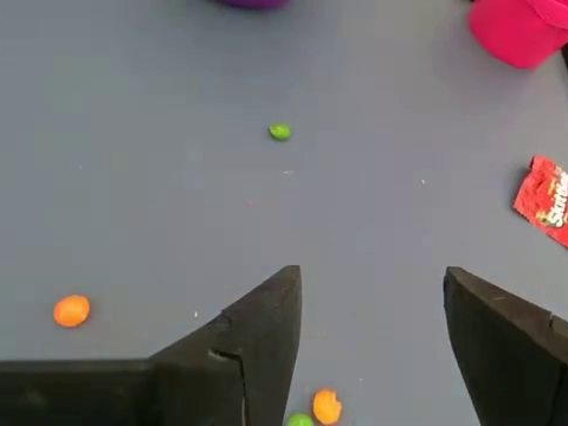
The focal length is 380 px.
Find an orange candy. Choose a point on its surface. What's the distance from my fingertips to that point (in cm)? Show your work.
Where the fingertips would meet: at (376, 280), depth ≈ 10.9 cm
Orange candy: at (72, 307), depth ≈ 17.9 cm
Forward = object depth − fingertip depth = 17.9 − 10.9 = 7.0 cm
Right of the fingertips ≈ -13.6 cm
Down from the fingertips ≈ 2.5 cm
Total distance = √(forward² + right² + down²) = √(7.0² + (-13.6)² + 2.5²) = 15.5 cm
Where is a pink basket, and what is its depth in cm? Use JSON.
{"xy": [522, 28], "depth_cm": 41.7}
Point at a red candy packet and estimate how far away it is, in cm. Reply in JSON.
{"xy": [554, 201], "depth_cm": 34.2}
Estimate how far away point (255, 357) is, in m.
0.06
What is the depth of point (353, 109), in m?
0.32
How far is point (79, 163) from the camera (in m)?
0.22
